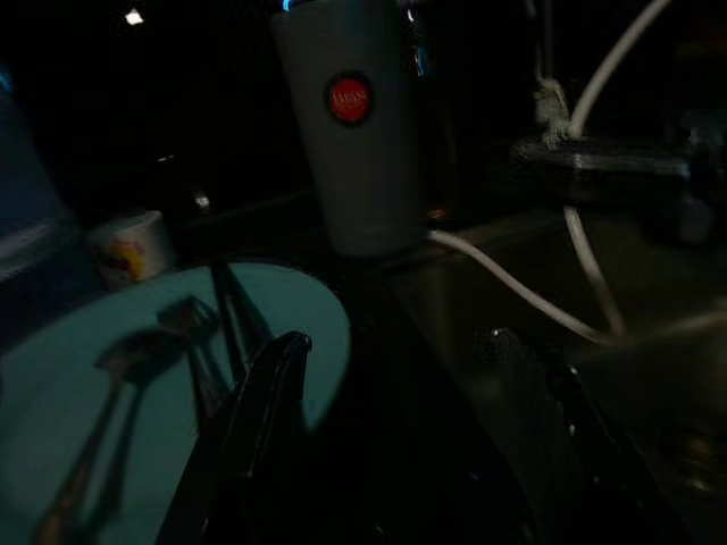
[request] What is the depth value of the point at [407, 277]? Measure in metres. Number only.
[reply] 0.518
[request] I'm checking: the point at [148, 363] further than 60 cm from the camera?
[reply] No
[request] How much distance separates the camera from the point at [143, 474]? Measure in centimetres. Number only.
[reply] 20.1
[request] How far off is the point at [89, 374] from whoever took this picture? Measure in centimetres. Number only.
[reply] 26.9
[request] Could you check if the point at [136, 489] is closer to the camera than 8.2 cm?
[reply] No
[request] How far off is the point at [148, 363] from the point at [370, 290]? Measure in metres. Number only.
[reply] 0.215
